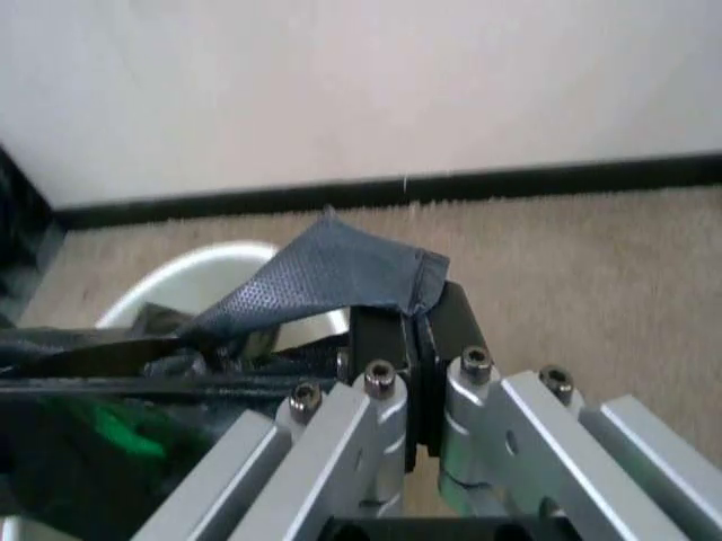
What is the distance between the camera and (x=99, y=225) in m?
0.809

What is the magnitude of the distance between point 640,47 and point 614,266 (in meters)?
0.241

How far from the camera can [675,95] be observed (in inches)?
21.63

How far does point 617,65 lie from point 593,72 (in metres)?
0.031

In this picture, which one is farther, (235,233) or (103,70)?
(235,233)

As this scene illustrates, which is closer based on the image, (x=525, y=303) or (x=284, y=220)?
(x=525, y=303)

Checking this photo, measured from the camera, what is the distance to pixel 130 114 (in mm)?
633

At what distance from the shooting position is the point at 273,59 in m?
0.559

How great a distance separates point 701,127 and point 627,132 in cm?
10.8

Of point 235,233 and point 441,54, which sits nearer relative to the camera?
point 441,54

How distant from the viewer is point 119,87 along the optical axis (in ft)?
1.977

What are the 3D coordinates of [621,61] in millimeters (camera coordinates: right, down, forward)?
(383, -230, 525)

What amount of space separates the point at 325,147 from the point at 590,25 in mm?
417

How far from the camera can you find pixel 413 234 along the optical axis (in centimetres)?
67.7

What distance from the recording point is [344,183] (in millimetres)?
693

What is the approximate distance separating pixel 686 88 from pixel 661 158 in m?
0.098

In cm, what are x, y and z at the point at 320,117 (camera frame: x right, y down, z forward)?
(-6.1, -19.6, 61.5)

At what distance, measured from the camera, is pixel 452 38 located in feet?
1.718

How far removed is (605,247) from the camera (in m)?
0.600

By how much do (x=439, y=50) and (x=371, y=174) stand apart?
0.202m

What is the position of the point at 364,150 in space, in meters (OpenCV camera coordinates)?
(0.013, -0.163, 0.649)
